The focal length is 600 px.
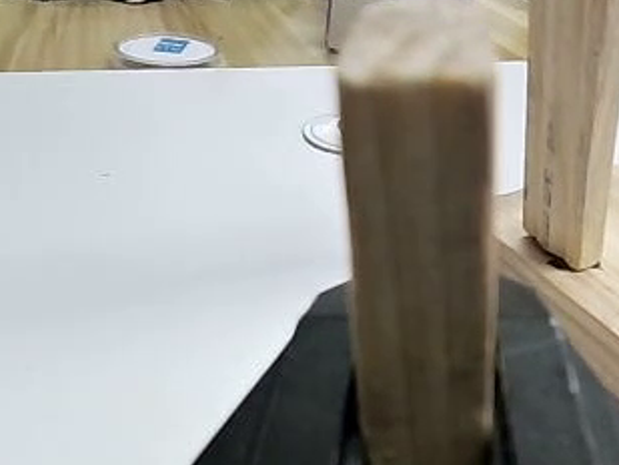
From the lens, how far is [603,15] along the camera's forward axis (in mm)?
180

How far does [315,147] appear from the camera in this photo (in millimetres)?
383

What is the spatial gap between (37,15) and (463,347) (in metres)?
0.640

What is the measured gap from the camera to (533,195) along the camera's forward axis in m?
0.247

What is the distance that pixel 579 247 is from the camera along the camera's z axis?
23.8 cm

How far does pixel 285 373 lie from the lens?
2.75 inches

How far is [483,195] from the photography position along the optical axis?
0.052m

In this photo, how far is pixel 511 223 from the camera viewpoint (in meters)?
0.275

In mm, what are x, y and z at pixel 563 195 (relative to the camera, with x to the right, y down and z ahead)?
(102, -15, 230)

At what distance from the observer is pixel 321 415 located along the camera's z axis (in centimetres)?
6.4

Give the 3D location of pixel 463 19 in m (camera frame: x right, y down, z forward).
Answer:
(0.015, -0.021, 0.059)

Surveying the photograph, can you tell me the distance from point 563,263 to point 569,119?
0.072m

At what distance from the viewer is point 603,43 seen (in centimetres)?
18.5

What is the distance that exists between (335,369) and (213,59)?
0.486m

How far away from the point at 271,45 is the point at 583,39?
0.449 metres

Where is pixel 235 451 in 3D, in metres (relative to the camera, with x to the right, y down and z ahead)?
(-0.007, 0.022, 0.063)
